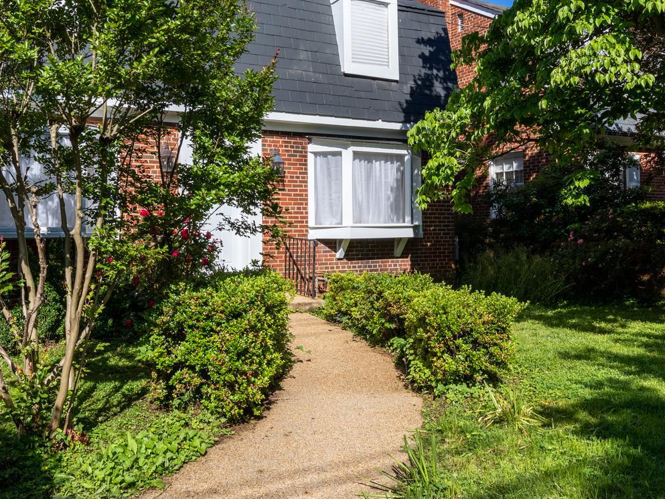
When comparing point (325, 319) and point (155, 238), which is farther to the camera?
point (325, 319)

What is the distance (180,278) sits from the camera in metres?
5.38

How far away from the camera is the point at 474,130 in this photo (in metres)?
9.15

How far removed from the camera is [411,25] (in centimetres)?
1292

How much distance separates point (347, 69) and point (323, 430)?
845 cm

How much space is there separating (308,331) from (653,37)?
655 cm

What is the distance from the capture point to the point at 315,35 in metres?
11.6

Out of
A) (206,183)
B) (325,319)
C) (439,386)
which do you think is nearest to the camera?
(206,183)

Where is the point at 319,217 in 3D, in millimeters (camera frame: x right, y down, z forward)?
(-293, -639, 11245)

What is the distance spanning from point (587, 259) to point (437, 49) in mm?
5418

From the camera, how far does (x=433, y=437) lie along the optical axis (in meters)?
4.70

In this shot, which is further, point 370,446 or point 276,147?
point 276,147

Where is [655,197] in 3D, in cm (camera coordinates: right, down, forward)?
(845, -145, 1681)

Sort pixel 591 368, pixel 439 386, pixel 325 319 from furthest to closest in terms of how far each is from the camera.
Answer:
1. pixel 325 319
2. pixel 591 368
3. pixel 439 386

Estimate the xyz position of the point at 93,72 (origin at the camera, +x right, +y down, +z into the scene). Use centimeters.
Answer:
(-164, -121, 380)

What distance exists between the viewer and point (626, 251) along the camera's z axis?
40.6ft

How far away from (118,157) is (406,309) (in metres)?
3.49

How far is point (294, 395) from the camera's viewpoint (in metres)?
5.85

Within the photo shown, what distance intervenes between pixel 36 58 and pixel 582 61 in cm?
582

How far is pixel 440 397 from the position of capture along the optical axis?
5.81 meters

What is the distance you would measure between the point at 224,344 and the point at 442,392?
2166 millimetres

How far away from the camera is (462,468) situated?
427 centimetres

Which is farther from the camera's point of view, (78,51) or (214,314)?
(214,314)
